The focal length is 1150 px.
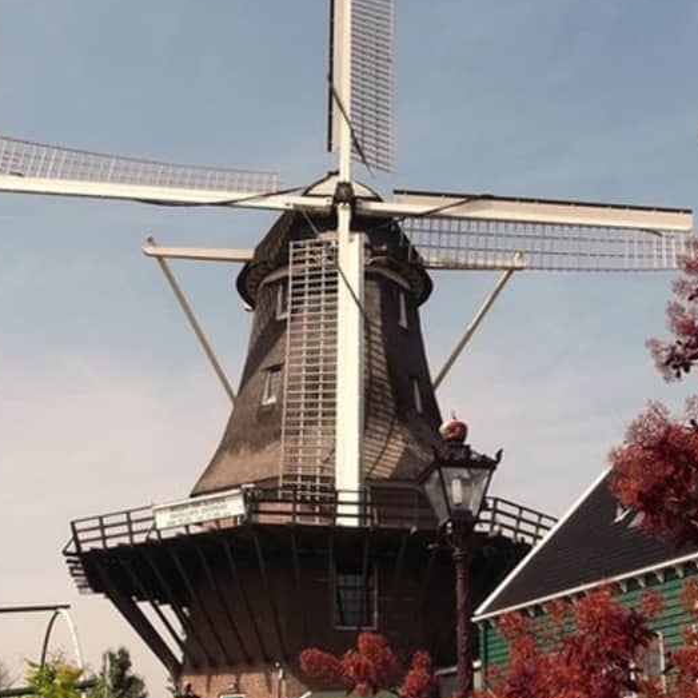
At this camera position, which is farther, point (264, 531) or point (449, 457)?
point (264, 531)

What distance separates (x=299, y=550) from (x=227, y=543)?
1684 millimetres

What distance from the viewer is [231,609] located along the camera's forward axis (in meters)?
25.1

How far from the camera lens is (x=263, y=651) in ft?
80.5

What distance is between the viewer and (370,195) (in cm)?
2950

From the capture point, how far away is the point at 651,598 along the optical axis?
6.21 meters

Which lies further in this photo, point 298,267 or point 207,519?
point 298,267

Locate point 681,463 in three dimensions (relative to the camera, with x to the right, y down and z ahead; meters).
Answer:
(1.70, 0.59, 5.86)

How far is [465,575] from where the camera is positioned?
8811 mm

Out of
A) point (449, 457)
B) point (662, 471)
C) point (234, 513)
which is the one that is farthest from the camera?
point (234, 513)

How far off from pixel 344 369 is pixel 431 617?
5.97m

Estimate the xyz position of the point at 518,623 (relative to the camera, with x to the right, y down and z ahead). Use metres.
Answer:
(1.06, 1.73, 7.15)

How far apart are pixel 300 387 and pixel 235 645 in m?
6.10

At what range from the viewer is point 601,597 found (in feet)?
18.5

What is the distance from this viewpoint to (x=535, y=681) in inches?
252

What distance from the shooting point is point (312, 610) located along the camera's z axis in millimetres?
24816

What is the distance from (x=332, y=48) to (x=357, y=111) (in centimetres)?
178

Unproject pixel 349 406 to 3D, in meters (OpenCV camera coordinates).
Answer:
(0.00, 1.31, 26.02)

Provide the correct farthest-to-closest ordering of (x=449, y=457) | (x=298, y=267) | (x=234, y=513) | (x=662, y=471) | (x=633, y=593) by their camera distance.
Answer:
(x=298, y=267) > (x=234, y=513) > (x=633, y=593) > (x=449, y=457) > (x=662, y=471)

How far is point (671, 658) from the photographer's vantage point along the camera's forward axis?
5837mm

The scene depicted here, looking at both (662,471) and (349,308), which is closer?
(662,471)

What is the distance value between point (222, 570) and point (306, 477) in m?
2.80

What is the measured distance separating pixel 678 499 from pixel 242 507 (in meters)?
18.3
